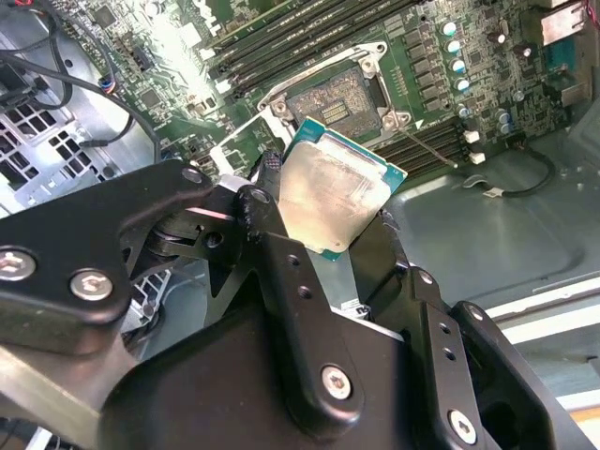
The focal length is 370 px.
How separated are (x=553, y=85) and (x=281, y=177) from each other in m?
0.235

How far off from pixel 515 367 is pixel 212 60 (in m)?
0.253

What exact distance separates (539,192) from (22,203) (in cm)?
35.3

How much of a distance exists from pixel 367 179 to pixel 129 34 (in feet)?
0.712

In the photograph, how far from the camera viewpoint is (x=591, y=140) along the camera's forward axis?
0.227 metres

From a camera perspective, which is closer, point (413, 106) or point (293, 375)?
point (293, 375)

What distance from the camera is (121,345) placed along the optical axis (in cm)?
6.4

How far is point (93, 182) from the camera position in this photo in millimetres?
313

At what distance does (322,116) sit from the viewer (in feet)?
0.938

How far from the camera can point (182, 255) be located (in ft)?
0.335

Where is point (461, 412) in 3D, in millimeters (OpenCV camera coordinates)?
(31, 36, 70)

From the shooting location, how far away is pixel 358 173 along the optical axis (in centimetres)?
13.7

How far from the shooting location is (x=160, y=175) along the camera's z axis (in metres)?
0.096

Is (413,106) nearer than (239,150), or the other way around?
(413,106)

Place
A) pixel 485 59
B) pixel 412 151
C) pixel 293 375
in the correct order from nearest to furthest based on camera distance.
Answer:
pixel 293 375 < pixel 485 59 < pixel 412 151

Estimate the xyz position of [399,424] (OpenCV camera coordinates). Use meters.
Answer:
(0.019, 0.037, 0.069)

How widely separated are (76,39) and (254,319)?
0.279 meters

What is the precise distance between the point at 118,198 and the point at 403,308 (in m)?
0.080

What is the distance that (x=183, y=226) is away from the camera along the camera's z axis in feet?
0.330

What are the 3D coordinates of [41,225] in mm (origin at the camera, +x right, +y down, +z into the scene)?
(-45, 0, 65)

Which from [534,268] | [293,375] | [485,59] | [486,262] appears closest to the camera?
[293,375]

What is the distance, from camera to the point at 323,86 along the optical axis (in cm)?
27.2

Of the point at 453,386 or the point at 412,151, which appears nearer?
the point at 453,386
